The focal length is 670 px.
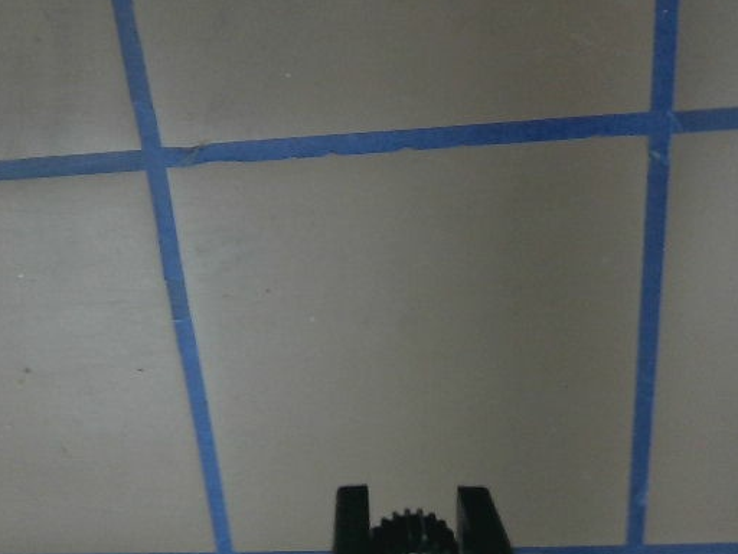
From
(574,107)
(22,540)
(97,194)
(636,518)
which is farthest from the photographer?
(22,540)

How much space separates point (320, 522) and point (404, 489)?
5.5cm

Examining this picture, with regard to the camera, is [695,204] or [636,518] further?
[636,518]

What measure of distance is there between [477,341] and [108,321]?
196 mm

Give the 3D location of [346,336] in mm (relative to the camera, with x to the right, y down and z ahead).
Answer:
(-12, 31, 351)

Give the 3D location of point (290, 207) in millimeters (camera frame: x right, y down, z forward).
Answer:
(-39, -34, 330)

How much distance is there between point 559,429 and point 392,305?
0.114 meters

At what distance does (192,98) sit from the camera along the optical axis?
0.316 m

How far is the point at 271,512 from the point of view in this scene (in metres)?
0.390

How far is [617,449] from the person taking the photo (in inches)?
14.27

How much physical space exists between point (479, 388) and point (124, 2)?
0.255 meters

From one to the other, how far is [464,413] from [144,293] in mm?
181

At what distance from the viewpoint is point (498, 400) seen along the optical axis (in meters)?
0.357

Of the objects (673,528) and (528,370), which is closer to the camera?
(528,370)

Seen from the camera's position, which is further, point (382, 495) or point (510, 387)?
point (382, 495)

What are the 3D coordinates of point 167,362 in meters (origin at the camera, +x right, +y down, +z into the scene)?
(-0.109, 0.047, 0.362)

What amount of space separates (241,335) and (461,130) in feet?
0.505

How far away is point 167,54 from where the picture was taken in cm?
31.0

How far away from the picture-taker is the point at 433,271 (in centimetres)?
33.6

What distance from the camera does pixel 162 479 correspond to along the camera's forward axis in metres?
0.387

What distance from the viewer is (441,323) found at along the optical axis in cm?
34.5

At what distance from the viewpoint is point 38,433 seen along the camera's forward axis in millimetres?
382

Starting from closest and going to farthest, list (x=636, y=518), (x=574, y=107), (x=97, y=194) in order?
(x=574, y=107), (x=97, y=194), (x=636, y=518)
